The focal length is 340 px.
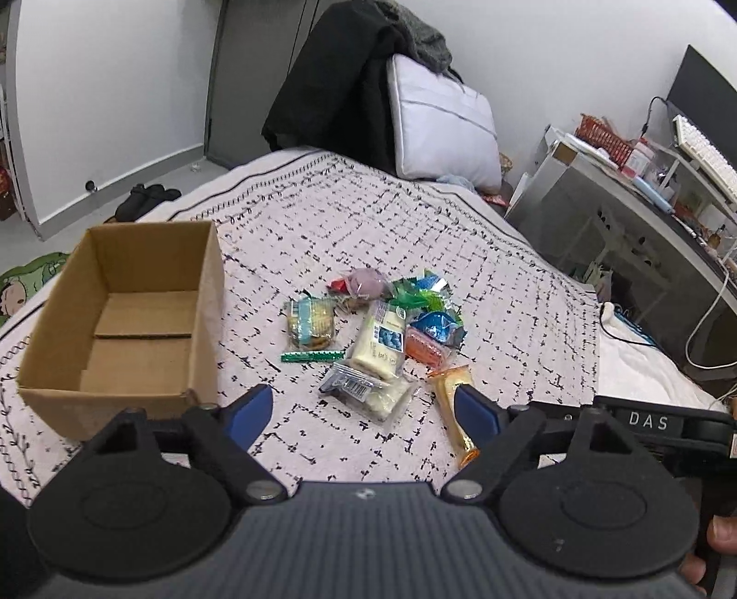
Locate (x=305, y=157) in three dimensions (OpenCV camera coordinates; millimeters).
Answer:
(-116, -290, 613)

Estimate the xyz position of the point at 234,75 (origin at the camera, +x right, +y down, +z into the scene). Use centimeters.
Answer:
(-54.9, -97.5, 112.5)

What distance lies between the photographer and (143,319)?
30.7 centimetres

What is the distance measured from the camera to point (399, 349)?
1.017 feet

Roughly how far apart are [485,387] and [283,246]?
301 mm

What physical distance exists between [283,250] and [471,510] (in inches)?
16.34

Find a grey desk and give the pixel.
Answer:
(612, 198)

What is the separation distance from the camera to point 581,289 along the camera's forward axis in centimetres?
55.5

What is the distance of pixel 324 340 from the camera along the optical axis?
1.100ft

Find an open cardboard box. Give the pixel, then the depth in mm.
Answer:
(202, 314), 232 mm

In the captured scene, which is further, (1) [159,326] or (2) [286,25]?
(2) [286,25]

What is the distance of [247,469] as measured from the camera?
0.066m

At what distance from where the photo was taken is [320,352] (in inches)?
13.12

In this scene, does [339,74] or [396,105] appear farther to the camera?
[396,105]

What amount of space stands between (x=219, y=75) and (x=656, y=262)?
1769mm

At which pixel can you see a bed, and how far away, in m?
[414,240], 0.509 m

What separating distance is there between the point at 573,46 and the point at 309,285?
0.957m

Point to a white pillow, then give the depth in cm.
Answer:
(441, 134), 62.8 cm

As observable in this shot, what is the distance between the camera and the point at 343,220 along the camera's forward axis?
498 mm

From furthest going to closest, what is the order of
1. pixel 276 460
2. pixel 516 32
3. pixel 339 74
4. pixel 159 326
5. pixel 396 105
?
pixel 516 32
pixel 396 105
pixel 339 74
pixel 159 326
pixel 276 460

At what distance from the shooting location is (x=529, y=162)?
0.862m
